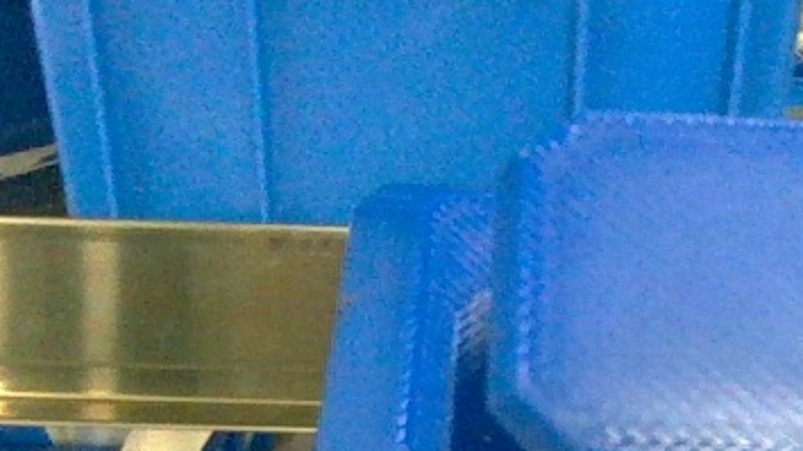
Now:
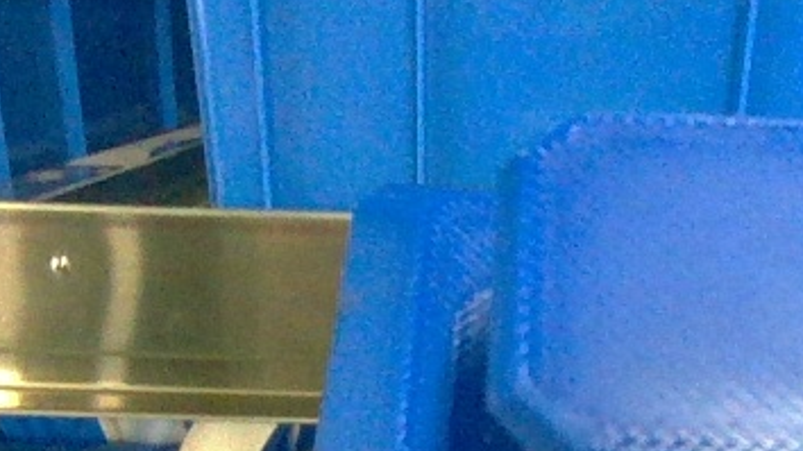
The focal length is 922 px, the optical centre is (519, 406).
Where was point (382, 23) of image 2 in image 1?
[217, 34]
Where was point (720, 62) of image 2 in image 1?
[556, 70]
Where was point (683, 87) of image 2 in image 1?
[522, 94]
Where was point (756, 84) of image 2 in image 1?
[595, 92]
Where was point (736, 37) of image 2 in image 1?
[571, 45]
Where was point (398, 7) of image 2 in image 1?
[232, 18]
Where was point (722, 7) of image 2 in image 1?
[555, 16]
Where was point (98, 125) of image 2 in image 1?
out of view
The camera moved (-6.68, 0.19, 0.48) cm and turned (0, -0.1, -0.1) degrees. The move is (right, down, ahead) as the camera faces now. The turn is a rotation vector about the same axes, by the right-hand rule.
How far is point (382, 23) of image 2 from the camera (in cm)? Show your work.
In image 1: (217, 34)
Lens distortion: small
With the camera's turn undone = (217, 34) rotated by (0, 0.1, 0.1) degrees = (219, 34)
Disparity in x = 219 - 382 = -163 px
Pixels from centre = 219 - 519 = -300 px
Depth = (focal length * move right - pixels from centre * move ahead) / disparity = (922 * (-6.68) - (-300) * 0.48) / (-163) = (-6158.96 - (-144)) / (-163) = -6014.96 / (-163) = 36.9 cm
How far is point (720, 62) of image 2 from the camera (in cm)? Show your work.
In image 1: (556, 70)
Lens distortion: small
With the camera's turn undone = (556, 70) rotated by (0, 0.1, 0.1) degrees = (558, 70)
Disparity in x = 558 - 720 = -162 px
Pixels from centre = 558 - 519 = 39 px
Depth = (focal length * move right - pixels from centre * move ahead) / disparity = (922 * (-6.68) - 39 * 0.48) / (-162) = (-6158.96 - 18.72) / (-162) = -6177.68 / (-162) = 38.1 cm
